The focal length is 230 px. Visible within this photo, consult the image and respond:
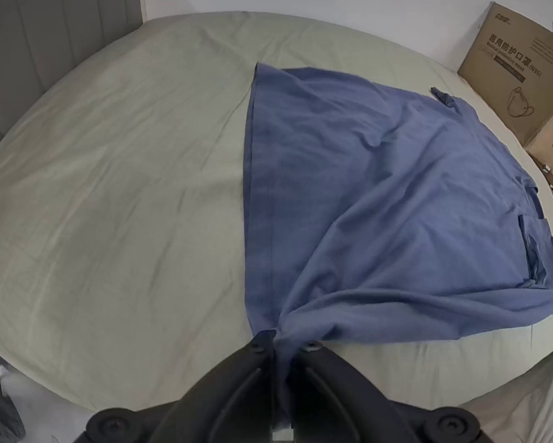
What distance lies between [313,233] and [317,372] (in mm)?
128

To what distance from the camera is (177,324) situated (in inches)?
5.69

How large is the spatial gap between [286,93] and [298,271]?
10.17 inches

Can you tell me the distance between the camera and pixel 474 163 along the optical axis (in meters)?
0.29

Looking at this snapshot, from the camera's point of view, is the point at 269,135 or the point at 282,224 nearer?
the point at 282,224

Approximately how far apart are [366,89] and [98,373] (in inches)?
19.43

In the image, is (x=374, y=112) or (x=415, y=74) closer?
(x=374, y=112)

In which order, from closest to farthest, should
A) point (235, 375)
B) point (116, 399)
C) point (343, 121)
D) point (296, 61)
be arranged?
point (235, 375) → point (116, 399) → point (343, 121) → point (296, 61)

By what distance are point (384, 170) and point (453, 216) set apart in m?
0.10

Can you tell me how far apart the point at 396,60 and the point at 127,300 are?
0.84 m

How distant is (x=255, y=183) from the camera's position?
21.4 centimetres

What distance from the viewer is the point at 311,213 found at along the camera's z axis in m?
0.20

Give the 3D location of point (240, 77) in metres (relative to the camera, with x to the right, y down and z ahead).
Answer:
(-0.058, -0.230, 0.329)

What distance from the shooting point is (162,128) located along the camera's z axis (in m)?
0.25

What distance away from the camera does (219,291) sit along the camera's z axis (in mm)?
161

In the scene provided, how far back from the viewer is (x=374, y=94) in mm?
336

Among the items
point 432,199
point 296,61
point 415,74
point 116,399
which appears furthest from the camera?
point 415,74

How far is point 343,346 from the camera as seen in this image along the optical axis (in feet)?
0.48

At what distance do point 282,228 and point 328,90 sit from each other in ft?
0.84

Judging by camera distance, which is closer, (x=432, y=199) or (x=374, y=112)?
(x=432, y=199)

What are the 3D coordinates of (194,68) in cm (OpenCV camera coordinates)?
(-14.5, -27.0, 34.3)

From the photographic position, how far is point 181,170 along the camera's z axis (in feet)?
0.71

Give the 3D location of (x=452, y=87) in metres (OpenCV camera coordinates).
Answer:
(0.591, -0.469, 0.566)
